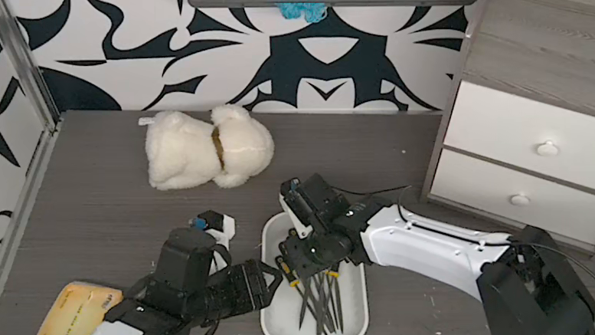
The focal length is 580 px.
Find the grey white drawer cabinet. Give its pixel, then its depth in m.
(577, 83), 0.832 m
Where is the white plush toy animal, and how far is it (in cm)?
(183, 151), 101.0 cm
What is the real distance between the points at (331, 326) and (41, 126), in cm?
77.4
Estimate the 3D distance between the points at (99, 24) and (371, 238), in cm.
71.1
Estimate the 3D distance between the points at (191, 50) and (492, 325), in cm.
80.5
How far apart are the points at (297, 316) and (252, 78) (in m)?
0.518
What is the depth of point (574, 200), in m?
0.915
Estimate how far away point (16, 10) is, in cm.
105.9
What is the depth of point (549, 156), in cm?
85.8
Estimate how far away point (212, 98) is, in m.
1.231
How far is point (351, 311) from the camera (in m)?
0.947
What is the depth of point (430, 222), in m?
0.654
